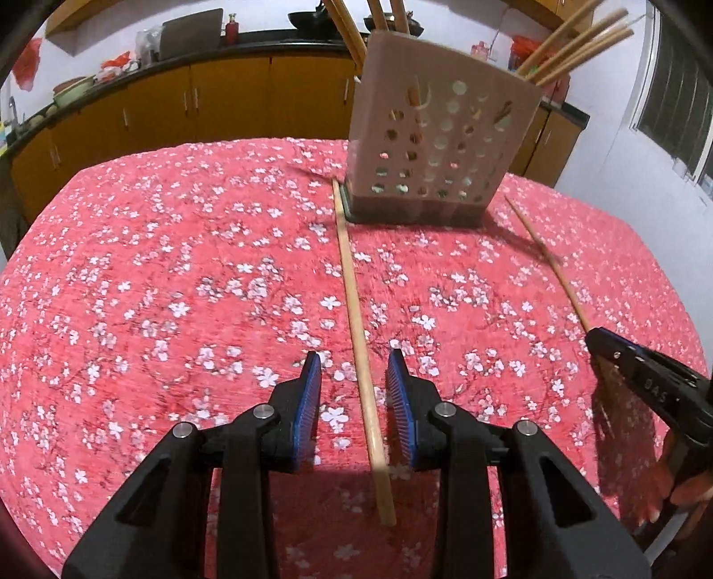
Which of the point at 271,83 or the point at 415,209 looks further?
the point at 271,83

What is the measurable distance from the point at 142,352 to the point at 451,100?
23.6 cm

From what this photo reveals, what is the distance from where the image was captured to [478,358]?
14.6 centimetres

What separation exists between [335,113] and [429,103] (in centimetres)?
119.0

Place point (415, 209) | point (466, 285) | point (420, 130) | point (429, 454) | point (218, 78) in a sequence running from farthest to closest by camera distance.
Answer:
point (218, 78)
point (415, 209)
point (466, 285)
point (420, 130)
point (429, 454)

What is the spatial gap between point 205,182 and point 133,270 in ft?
0.385

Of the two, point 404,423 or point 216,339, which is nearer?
point 404,423

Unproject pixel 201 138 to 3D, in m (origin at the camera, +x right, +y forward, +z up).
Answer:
(-0.753, 1.036, 0.735)

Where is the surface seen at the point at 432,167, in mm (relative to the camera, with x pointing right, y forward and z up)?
(54, 178, 87)

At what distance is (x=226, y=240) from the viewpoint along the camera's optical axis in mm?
178

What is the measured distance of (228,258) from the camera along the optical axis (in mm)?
167

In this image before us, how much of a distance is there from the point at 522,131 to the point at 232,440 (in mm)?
246

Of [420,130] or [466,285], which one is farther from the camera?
[466,285]

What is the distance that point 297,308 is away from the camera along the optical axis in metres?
0.152

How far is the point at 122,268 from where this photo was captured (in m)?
0.148

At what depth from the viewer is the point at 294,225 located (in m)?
0.197

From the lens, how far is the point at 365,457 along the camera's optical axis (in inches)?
4.16

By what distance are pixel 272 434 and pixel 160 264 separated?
5.99 inches

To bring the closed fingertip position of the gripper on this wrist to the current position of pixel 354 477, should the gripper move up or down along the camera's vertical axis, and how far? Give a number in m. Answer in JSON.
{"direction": "down", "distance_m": 0.047}

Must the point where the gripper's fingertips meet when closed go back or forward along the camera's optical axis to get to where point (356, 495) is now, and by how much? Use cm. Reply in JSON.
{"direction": "back", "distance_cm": 3.7}

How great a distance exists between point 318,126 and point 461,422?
4.411 ft

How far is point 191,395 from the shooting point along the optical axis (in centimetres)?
11.0

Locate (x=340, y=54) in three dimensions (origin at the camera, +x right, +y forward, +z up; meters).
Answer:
(-0.065, 0.857, 1.008)

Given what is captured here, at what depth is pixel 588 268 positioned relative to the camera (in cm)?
23.3

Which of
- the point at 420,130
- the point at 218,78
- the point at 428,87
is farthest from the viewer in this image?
the point at 218,78

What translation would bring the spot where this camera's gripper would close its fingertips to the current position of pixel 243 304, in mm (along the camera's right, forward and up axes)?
(-64, 17, 26)

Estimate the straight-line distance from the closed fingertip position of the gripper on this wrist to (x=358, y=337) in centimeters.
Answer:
1.4
